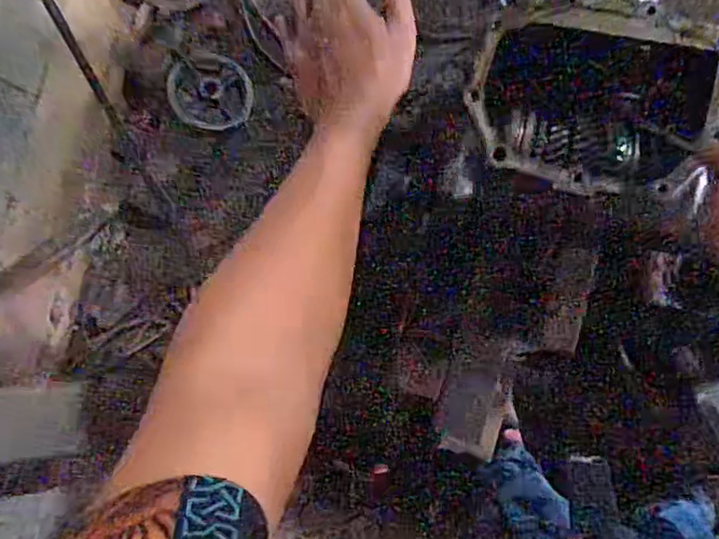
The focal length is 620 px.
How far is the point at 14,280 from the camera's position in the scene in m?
1.21

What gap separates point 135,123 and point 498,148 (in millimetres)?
1016

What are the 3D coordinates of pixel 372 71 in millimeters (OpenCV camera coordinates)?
(10, -137, 435)

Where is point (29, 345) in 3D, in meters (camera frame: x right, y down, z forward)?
(-0.671, 0.156, 1.283)

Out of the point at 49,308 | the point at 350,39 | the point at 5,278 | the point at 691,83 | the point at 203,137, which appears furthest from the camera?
the point at 203,137

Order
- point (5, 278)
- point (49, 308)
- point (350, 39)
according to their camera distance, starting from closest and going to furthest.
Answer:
point (350, 39) → point (5, 278) → point (49, 308)

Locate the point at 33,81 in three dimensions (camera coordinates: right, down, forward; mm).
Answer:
(-563, -325, 1111)

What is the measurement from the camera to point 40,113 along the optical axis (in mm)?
1140

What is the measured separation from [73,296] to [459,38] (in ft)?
3.68

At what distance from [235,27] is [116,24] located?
27.0 centimetres

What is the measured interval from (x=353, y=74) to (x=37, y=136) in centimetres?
91.7

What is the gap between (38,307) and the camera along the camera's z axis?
4.179 ft

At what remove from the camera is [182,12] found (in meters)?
1.33

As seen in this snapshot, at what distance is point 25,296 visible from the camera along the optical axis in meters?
1.24

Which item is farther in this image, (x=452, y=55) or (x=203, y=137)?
(x=203, y=137)

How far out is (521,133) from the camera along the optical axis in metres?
0.52

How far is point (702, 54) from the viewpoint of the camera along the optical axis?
481mm

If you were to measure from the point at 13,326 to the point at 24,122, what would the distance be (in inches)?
15.58

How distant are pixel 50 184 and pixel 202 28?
46.9 cm

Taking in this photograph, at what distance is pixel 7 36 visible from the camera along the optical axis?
104.4cm

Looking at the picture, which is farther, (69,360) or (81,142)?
(69,360)

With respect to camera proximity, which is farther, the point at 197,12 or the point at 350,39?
the point at 197,12

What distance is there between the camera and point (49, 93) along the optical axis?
1.15 metres
